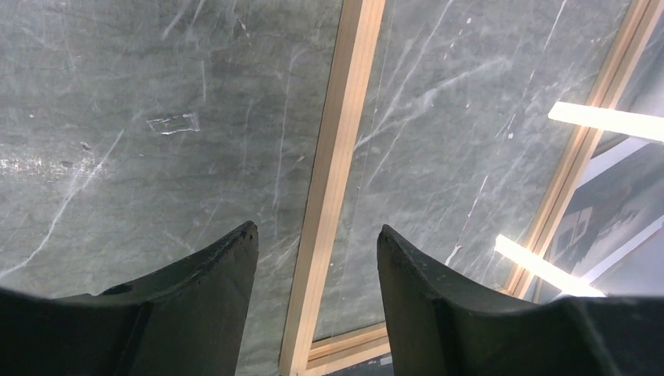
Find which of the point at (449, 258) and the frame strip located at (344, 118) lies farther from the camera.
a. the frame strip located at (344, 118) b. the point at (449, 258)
b. the point at (449, 258)
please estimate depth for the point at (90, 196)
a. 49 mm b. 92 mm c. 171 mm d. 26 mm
c. 171 mm
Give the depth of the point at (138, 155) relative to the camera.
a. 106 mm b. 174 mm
b. 174 mm
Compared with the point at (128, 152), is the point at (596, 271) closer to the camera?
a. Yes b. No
b. No
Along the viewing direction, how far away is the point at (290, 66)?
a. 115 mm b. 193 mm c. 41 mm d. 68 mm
b. 193 mm
